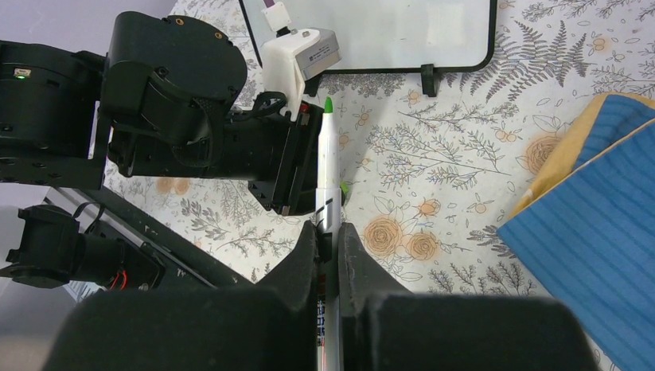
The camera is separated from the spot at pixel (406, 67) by 37 cm.
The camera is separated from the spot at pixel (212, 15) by 63 cm.
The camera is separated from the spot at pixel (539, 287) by 28 cm.
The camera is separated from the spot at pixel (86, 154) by 21 cm.
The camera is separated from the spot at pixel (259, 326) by 3 cm.
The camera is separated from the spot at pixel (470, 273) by 30 cm.
